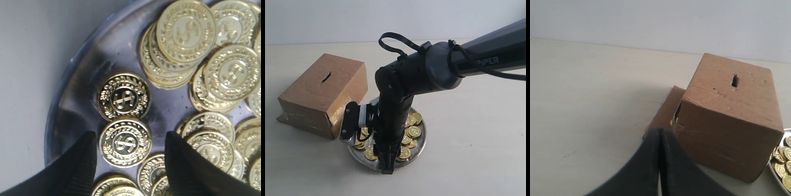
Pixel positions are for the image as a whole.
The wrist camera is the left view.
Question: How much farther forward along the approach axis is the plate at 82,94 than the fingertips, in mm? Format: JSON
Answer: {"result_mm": 12}

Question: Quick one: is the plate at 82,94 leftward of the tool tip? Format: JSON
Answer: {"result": true}

